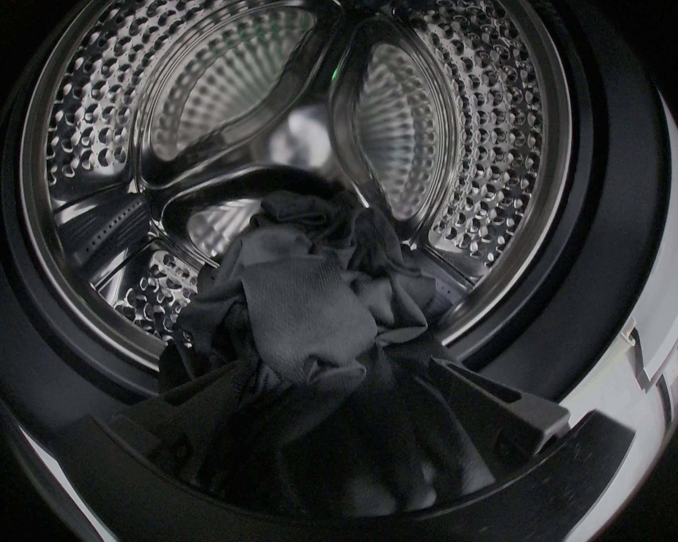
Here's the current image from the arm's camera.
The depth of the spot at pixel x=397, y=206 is 0.30 metres.
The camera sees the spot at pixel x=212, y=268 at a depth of 0.26 metres.
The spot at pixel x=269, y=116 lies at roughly 0.16 metres from the camera.
